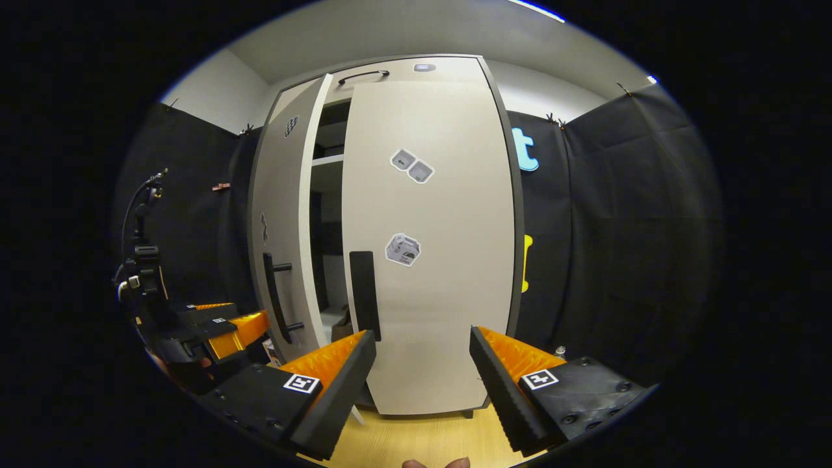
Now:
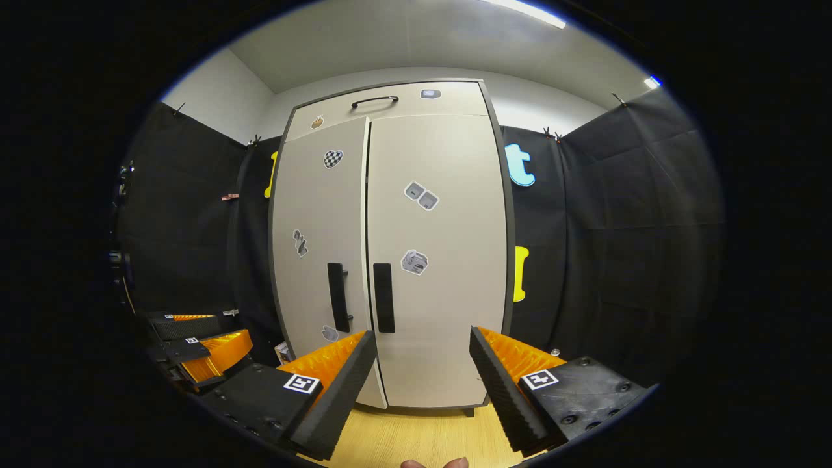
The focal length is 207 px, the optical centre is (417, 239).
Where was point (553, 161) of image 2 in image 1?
[557, 147]
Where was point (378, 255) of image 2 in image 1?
[356, 239]
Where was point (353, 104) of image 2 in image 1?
[341, 80]
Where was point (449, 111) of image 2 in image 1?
[445, 83]
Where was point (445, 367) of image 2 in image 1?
[442, 369]
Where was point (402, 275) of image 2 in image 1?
[386, 265]
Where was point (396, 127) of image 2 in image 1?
[385, 97]
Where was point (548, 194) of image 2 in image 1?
[552, 181]
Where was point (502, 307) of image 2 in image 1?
[509, 297]
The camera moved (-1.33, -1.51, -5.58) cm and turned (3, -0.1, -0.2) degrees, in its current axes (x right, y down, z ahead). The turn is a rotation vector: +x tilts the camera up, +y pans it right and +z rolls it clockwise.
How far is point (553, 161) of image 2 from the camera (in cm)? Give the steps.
In image 1: (557, 147)
Lens distortion: too large to triangulate
Depth by eye ~ 90.7 cm
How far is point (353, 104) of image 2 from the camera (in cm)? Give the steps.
In image 1: (341, 80)
Lens distortion: too large to triangulate
Depth by eye ~ 37.2 cm
